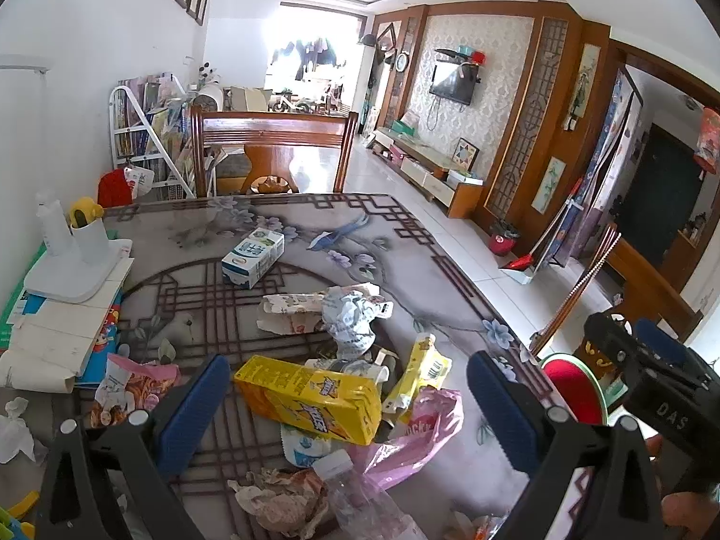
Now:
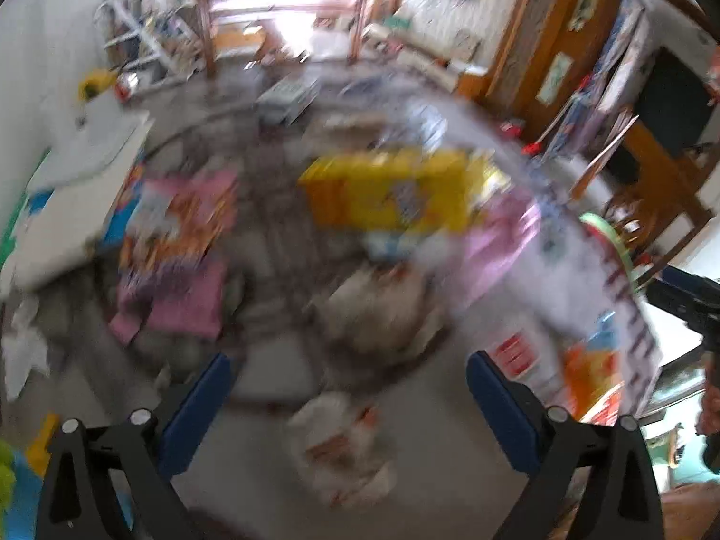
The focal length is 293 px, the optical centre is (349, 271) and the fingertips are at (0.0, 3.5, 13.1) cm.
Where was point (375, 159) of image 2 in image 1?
[291, 378]
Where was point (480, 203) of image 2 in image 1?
[402, 406]
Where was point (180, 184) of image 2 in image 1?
[137, 366]
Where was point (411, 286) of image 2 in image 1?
[308, 489]
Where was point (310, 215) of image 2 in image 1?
[246, 403]
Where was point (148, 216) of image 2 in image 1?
[112, 389]
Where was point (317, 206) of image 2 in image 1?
[250, 398]
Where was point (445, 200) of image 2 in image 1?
[349, 424]
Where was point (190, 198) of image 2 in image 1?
[144, 381]
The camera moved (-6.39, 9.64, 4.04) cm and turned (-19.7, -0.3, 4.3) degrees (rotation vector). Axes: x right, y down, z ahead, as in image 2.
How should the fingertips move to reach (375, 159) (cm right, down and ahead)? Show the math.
Match in image 1: (291, 378)
Lens distortion: too large to triangulate
Depth ~ 22.0 cm
Right of the camera ~ 2.1 cm
Down from the camera ~ -8.9 cm
Offset = (right, down, depth) - fingertips = (2.1, -8.9, 22.0) - (0.0, 3.5, 13.1) = (2.1, -12.4, 8.9) cm
Between the fingers? no
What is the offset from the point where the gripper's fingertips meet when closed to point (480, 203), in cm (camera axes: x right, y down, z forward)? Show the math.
Match in image 1: (402, 406)
Lens distortion: too large to triangulate
Depth ~ 25.1 cm
Right of the camera ~ 12.3 cm
Down from the camera ~ -6.4 cm
Offset = (right, down, depth) - fingertips = (12.3, -6.4, 25.1) - (0.0, 3.5, 13.1) = (12.3, -9.9, 12.0) cm
Between the fingers? no
